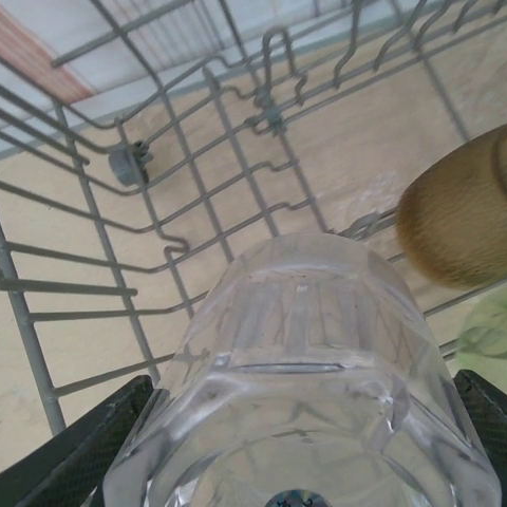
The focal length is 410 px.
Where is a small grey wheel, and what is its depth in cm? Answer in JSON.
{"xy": [125, 157], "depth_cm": 29.4}
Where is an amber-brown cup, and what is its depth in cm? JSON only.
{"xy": [498, 201], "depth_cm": 16.8}
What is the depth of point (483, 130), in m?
0.301
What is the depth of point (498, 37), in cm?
30.9
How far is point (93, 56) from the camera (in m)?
0.325
